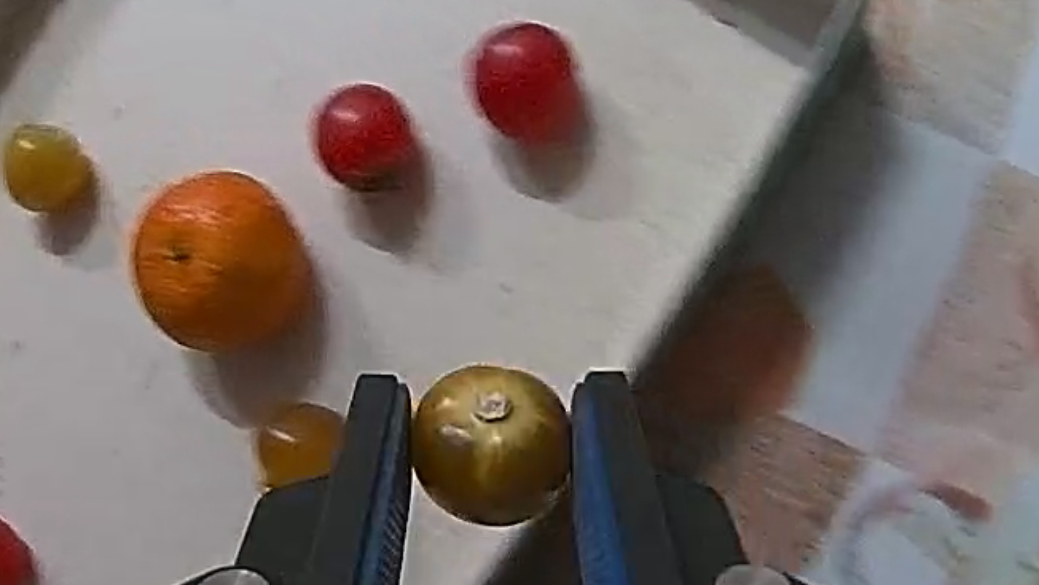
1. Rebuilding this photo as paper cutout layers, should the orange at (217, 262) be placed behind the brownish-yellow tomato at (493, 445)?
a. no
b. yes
b
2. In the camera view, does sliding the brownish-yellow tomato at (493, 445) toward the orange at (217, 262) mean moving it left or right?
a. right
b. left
b
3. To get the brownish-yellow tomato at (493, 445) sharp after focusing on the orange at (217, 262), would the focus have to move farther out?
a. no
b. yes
a
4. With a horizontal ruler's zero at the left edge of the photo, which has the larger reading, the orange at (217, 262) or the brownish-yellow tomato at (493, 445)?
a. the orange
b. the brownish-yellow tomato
b
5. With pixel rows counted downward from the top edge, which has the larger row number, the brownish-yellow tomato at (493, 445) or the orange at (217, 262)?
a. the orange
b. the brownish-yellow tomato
b
